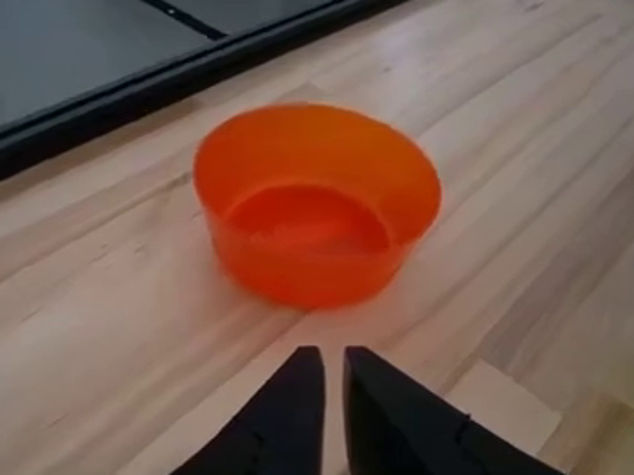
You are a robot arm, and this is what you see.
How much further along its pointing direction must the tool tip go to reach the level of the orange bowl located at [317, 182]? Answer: ~240 millimeters.
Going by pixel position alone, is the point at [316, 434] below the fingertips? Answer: Yes.
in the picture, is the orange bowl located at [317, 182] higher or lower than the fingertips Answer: Higher.
